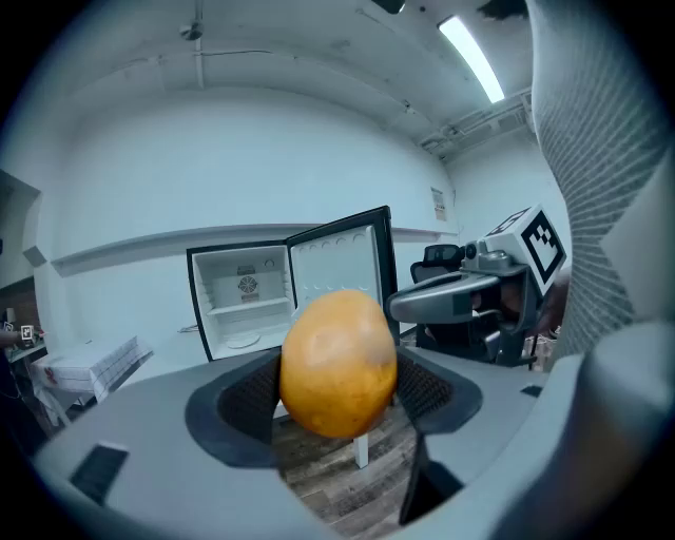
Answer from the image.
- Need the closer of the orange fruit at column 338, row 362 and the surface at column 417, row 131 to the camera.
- the orange fruit at column 338, row 362
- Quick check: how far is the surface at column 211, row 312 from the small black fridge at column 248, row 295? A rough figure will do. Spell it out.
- twenty-one centimetres
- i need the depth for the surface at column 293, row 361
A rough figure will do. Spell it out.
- seven centimetres
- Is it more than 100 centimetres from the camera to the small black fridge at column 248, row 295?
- no
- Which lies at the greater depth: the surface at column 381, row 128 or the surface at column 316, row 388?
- the surface at column 381, row 128
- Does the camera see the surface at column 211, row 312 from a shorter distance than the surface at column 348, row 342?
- no
